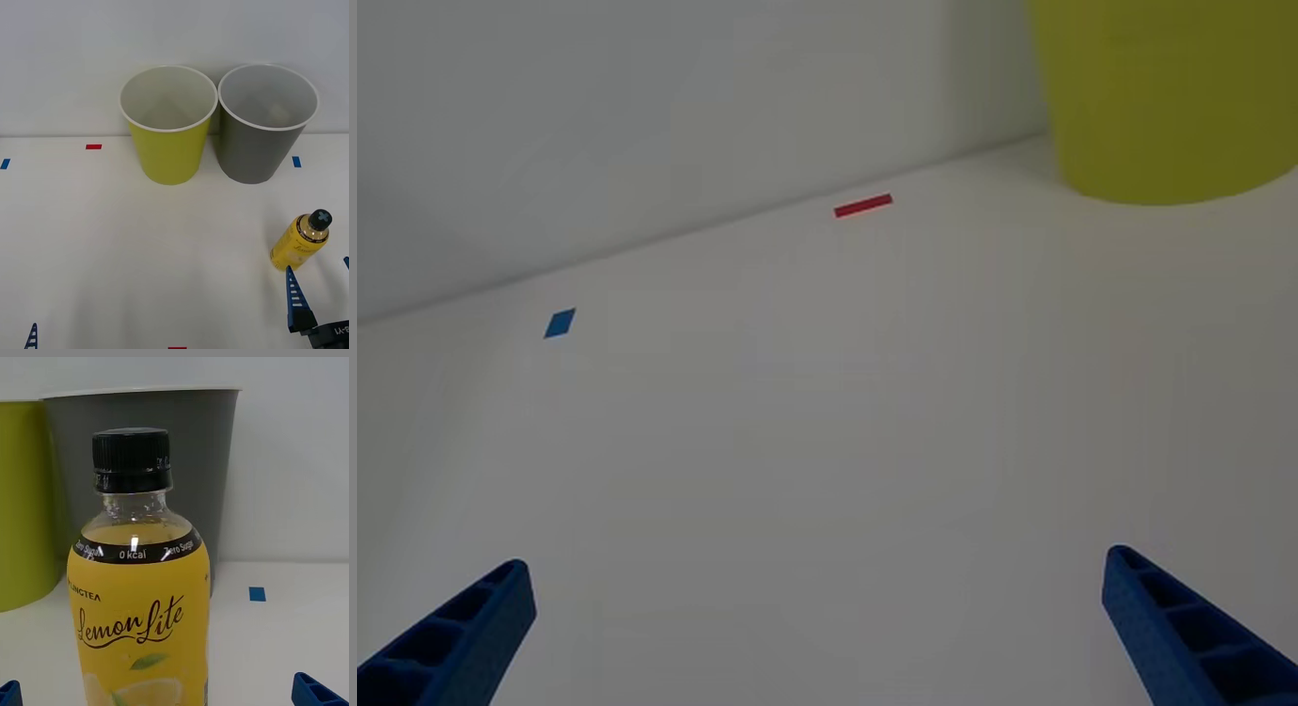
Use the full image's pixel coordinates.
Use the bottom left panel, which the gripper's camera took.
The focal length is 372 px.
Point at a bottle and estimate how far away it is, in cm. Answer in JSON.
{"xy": [142, 647], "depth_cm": 14.4}
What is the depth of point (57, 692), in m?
0.308
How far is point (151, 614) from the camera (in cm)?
13.8
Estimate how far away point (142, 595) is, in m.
0.135
